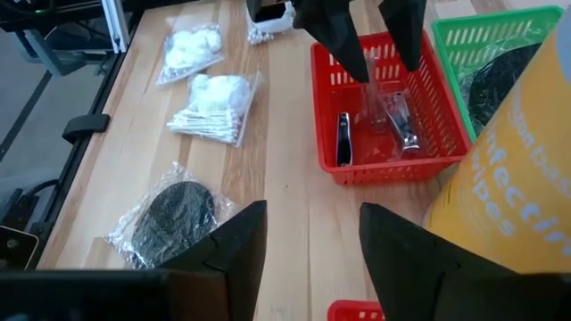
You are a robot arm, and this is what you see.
How far do the fingertips need to slide left or right to match up with the green tray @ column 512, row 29?
Right by 21.3 cm
How far do the fingertips need to slide left or right to match up with the white packet @ column 193, row 45?
Left by 13.9 cm
Please tell me if, in the camera image, the end effector must shift up or down to be aimed at the green tray.
Up
